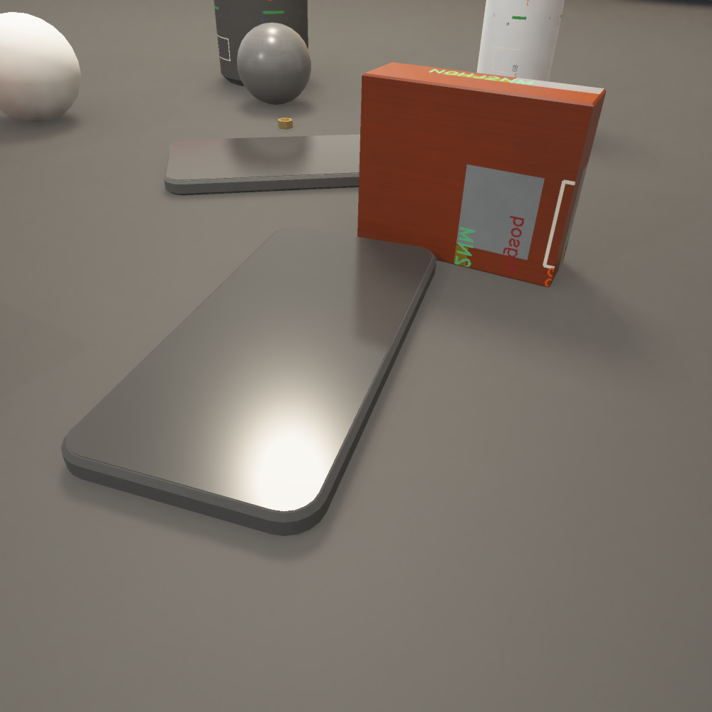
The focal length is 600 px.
What's the straight distance from the ball at (35, 69) over to pixel (98, 424), in mm? No need to be exact.

~326 millimeters

Of the nut at (285, 123) and the box at (474, 166), is the latter farther from the camera?

No

For this photo, is the ball at (35, 69) or pixel (540, 198) closer to the camera?

Pixel (540, 198)

Pixel (480, 63) or pixel (600, 165): which one is farther away from the camera?

Pixel (480, 63)

More than 200 millimeters between the camera and pixel (597, 615)?

No

